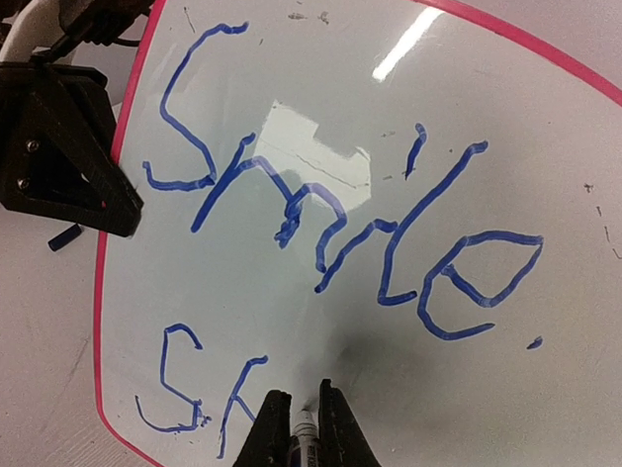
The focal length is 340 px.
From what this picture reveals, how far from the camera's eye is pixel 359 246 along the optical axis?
123 millimetres

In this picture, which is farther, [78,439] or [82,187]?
[78,439]

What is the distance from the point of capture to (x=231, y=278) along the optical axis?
0.139 meters

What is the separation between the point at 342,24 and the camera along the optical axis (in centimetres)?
10.6

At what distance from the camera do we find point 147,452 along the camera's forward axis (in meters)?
0.192

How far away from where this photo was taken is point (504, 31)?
0.303ft

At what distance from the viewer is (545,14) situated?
0.282ft

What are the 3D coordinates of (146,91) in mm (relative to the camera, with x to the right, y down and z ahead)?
(-72, -63, 130)

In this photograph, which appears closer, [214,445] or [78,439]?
[214,445]

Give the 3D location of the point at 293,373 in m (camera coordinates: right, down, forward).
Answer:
(-0.008, 0.062, 0.143)

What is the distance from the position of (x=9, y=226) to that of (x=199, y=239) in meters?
0.375

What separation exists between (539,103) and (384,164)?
0.062 m

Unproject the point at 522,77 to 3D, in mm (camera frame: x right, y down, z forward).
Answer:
(74, -54, 95)

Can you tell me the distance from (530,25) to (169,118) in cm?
14.7

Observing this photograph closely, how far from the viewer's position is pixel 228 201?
132 millimetres

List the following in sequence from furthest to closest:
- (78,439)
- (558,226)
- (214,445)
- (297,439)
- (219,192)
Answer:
(78,439) → (214,445) → (219,192) → (558,226) → (297,439)

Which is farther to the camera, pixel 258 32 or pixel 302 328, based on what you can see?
pixel 302 328

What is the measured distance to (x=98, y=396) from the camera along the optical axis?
0.627 ft

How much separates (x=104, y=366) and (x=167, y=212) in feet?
0.408

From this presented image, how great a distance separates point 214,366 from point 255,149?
0.104m

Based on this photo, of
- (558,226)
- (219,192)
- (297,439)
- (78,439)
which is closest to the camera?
(297,439)

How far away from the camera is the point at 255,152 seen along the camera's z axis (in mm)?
125

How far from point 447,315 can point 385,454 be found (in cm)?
8.2
